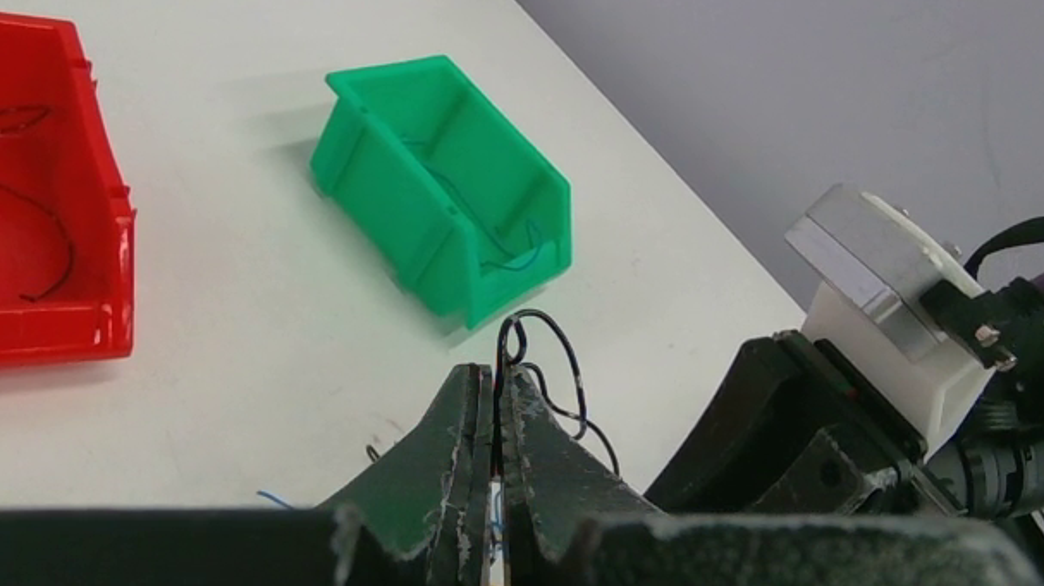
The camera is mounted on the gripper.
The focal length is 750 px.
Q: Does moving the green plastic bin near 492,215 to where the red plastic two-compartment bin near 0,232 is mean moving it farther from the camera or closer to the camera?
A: closer
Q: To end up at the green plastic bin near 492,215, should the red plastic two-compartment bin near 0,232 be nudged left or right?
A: right
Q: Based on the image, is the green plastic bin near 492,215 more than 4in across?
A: yes
